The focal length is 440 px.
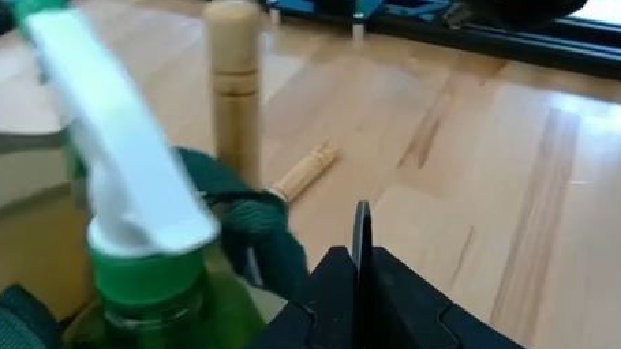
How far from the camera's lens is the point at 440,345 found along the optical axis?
6.0cm

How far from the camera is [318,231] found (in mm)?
285

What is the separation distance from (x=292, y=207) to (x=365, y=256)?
20.5 centimetres

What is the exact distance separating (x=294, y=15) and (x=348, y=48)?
0.287 feet

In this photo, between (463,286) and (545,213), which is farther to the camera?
(545,213)

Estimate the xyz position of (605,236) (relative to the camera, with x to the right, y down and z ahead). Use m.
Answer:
(0.179, 0.038, 0.264)

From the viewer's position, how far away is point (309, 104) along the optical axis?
0.376 metres

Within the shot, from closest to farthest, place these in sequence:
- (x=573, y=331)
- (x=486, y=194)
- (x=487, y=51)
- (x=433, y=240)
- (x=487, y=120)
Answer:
1. (x=573, y=331)
2. (x=433, y=240)
3. (x=486, y=194)
4. (x=487, y=120)
5. (x=487, y=51)

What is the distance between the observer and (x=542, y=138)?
0.325 meters

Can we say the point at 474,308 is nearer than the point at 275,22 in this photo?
Yes

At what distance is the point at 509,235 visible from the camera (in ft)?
0.888

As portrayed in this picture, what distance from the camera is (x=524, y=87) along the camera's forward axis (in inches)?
14.43

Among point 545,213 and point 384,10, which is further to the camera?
point 384,10

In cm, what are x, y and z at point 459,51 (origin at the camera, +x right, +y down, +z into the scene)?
(13.8, -11.4, 41.1)

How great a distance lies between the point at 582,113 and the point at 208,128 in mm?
296

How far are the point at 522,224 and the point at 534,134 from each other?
88 millimetres

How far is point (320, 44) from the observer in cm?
43.9

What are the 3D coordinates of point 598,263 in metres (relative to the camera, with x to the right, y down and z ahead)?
(0.167, 0.052, 0.252)

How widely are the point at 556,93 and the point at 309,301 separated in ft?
1.179

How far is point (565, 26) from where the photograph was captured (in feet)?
1.339

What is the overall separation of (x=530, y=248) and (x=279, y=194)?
161 millimetres

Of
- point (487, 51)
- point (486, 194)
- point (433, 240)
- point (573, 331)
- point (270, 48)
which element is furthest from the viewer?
point (270, 48)

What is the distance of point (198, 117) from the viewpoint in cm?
37.7
